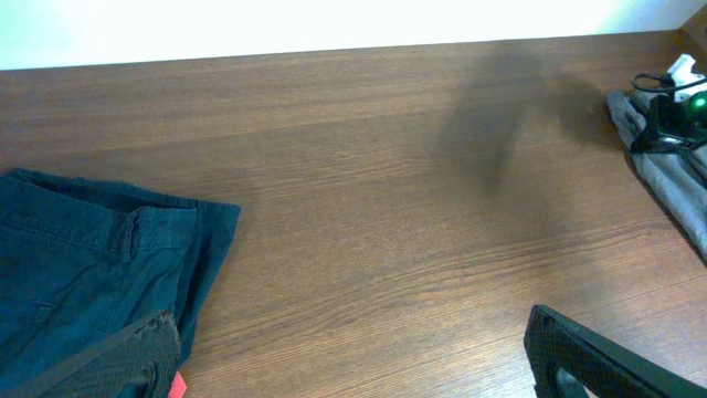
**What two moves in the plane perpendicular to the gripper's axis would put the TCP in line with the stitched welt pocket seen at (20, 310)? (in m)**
Left: 0.265 meters, down: 0.131 meters.

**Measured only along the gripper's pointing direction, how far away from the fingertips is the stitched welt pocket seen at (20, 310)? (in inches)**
Roughly 5.7 inches.

